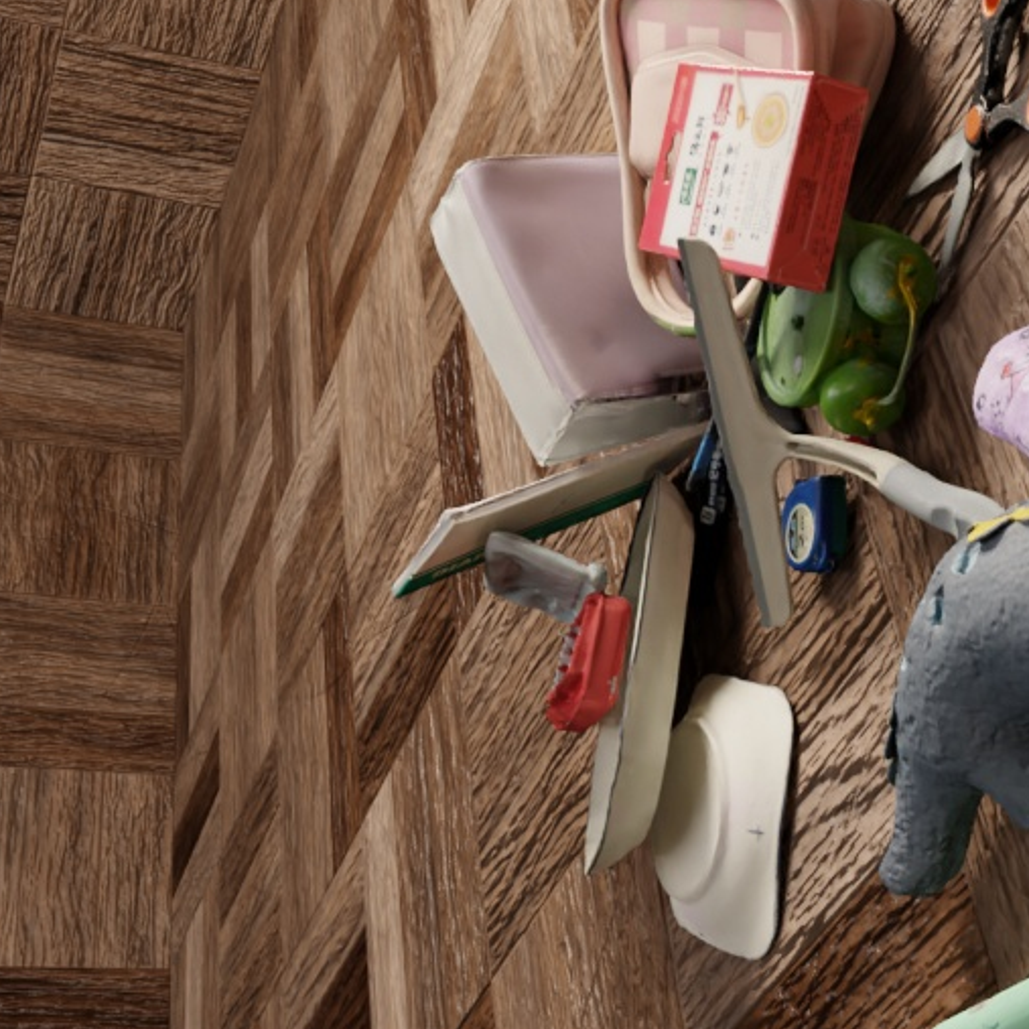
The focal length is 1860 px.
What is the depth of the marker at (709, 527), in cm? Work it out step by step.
Edge pixels: (701, 440), (714, 599)
Physical size across the line of sight ~ 10.5 cm
Apparent size = sqrt((714 - 701)**2 + (599 - 440)**2) = 160 px
Depth = focal length * physical size / apparent size = 1860 * 10.5 / 160 = 122.1 cm
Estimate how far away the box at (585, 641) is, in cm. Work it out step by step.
Edge pixels: (499, 531), (589, 729)
Physical size across the line of sight ~ 14.3 cm
Apparent size = sqrt((589 - 499)**2 + (729 - 531)**2) = 217 px
Depth = focal length * physical size / apparent size = 1860 * 14.3 / 217 = 122.6 cm
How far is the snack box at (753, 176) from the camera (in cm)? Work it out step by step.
Edge pixels: (789, 70), (741, 277)
Physical size across the line of sight ~ 11.8 cm
Apparent size = sqrt((789 - 741)**2 + (277 - 70)**2) = 212 px
Depth = focal length * physical size / apparent size = 1860 * 11.8 / 212 = 103.5 cm
